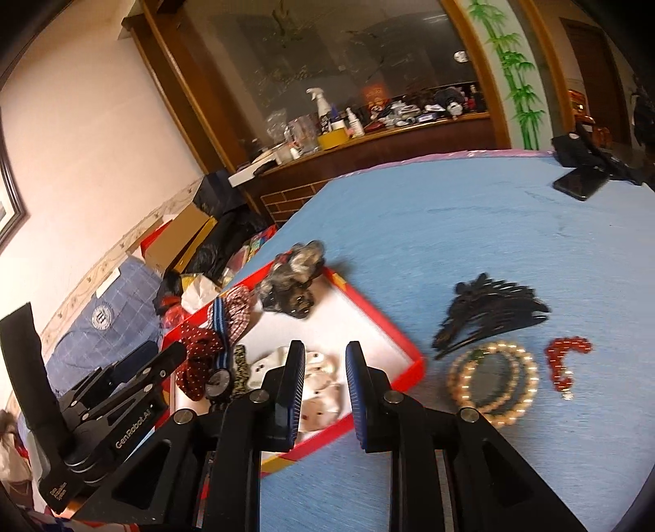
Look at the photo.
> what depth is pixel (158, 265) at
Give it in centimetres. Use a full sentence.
The camera is separated from pixel (158, 265) by 93.4 centimetres.
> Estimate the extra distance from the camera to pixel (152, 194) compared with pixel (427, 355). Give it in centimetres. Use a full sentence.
The depth gap between pixel (427, 355) and the farther pixel (152, 194) is 108.9 centimetres.
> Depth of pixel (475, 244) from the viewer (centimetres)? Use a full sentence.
The depth of pixel (475, 244) is 26.5 centimetres.
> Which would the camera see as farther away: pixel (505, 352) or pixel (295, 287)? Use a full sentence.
In this photo, of pixel (505, 352) and pixel (295, 287), the more distant one is pixel (295, 287).
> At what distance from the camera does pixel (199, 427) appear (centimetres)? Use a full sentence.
In camera coordinates, pixel (199, 427) has a depth of 6.6 centimetres.
